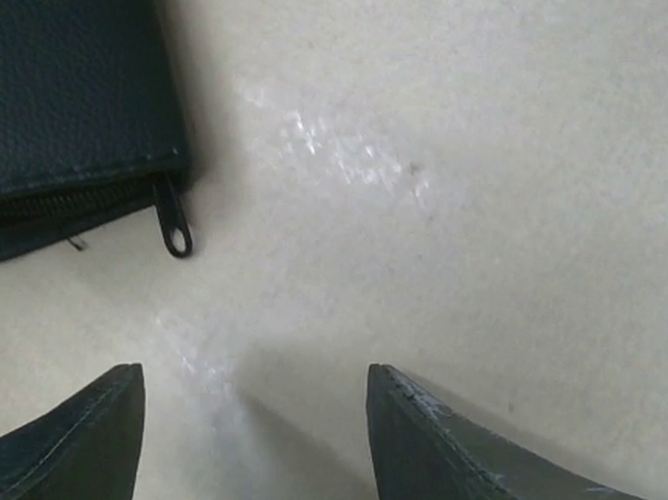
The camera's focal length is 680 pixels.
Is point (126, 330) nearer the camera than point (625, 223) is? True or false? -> False.
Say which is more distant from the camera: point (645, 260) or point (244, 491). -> Point (244, 491).
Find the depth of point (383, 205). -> Roughly 158 millimeters.
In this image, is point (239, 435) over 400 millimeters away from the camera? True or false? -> False.
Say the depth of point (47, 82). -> Roughly 154 millimeters.
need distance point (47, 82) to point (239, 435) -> Roughly 97 millimeters.
